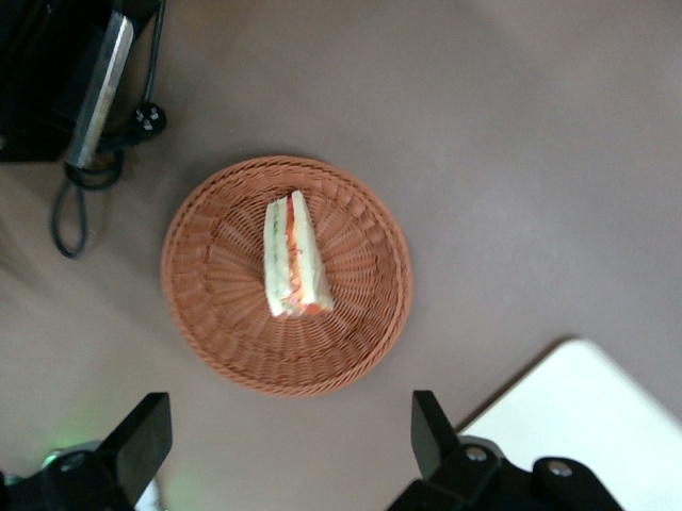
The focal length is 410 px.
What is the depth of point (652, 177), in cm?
49.6
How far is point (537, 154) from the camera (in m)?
0.493
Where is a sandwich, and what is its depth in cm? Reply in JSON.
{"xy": [293, 256], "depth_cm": 43.5}
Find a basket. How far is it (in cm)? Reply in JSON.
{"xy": [213, 319], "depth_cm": 53.2}
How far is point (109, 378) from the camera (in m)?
0.577
